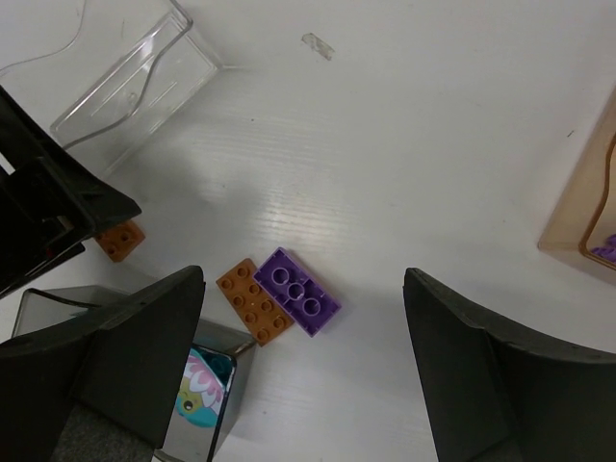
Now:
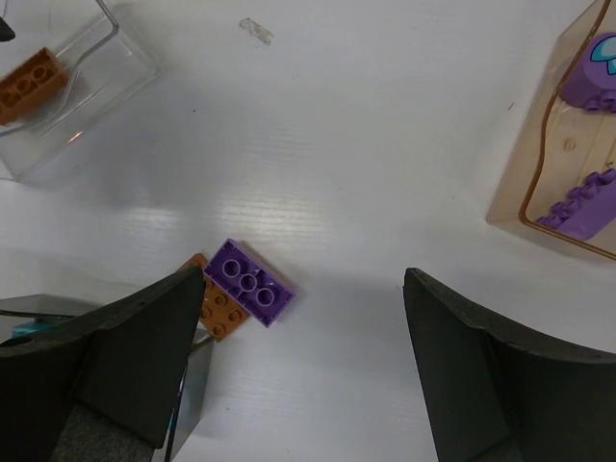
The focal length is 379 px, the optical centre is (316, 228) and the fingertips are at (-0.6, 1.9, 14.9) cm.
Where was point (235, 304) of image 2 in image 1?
[280, 311]
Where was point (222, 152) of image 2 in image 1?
[278, 162]
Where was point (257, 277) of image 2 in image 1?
[305, 287]
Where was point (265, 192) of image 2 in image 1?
[316, 204]
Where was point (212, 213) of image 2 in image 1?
[264, 220]
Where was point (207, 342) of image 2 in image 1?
[251, 345]
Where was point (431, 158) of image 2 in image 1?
[484, 180]
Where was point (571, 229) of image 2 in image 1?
out of view
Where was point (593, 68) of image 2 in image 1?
out of view
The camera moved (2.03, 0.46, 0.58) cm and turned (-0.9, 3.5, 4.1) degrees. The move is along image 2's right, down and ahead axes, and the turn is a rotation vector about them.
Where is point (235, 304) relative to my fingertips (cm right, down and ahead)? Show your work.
Same point in image 1: (280, 311)
Lens distortion: small
With the camera's turn undone = (280, 311) rotated by (0.9, -3.5, -4.1) degrees = (263, 309)
Shift in x = 263 − 235 = 28 px
Pixels from centre = 263 − 316 = -53 px
Depth = (focal length × move right − pixels from centre × move ahead) ÷ shift = (379 × 2.03 − (-53) × 0.58) ÷ 28 = (769.37 − (-30.74)) ÷ 28 = 800.11 ÷ 28 = 28.6 cm
Right of the camera = (x − centre x) × depth ÷ focal length = (235 − 316) × 28.6 ÷ 379 = -6.1 cm
Down from the camera = (y − centre y) × depth ÷ focal length = (304 − 228) × 28.6 ÷ 379 = 5.7 cm
Offset = (right, down, depth) − fingertips = (-6.1, 5.7, 28.6) − (-0.6, 1.9, 14.9) = (-5.5, 3.8, 13.7) cm
Would the fingertips close on that exact spot? no
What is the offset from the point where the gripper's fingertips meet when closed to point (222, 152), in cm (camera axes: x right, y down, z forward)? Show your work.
Same point in image 1: (278, 162)
Lens distortion: small
With the camera's turn undone = (278, 162) rotated by (0.9, -3.5, -4.1) degrees = (249, 159)
Shift in x = 249 − 222 = 27 px
Pixels from centre = 249 − 316 = -67 px
Depth = (focal length × move right − pixels from centre × move ahead) ÷ shift = (379 × 2.03 − (-67) × 0.58) ÷ 27 = (769.37 − (-38.86)) ÷ 27 = 808.23 ÷ 27 = 29.9 cm
Right of the camera = (x − centre x) × depth ÷ focal length = (222 − 316) × 29.9 ÷ 379 = -7.4 cm
Down from the camera = (y − centre y) × depth ÷ focal length = (152 − 228) × 29.9 ÷ 379 = -6.0 cm
Offset = (right, down, depth) − fingertips = (-7.4, -6.0, 29.9) − (-0.6, 1.9, 14.9) = (-6.8, -7.9, 15.0) cm
Would the fingertips close on that exact spot? no
